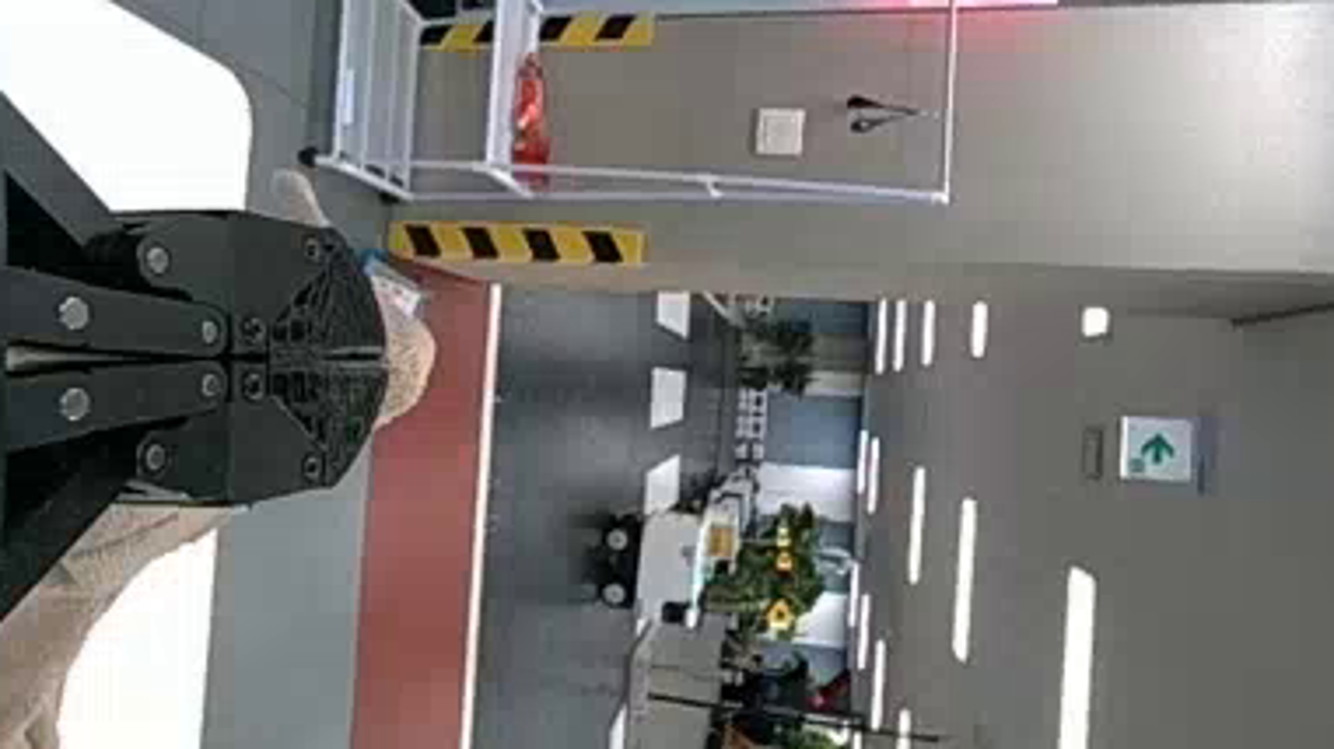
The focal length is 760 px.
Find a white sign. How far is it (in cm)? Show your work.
Position in the image: (1157, 460)
Opposite edges: (1158, 418), (1158, 481)
Apparent size = 481 − 418 = 63 px
Real size ≈ 22.4 cm
Distance = focal length × real size ÷ apparent size = 760 × 22.4 ÷ 63 = 270.2 cm
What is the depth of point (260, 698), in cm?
185.4
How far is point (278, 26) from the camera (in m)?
1.78
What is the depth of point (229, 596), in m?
1.73
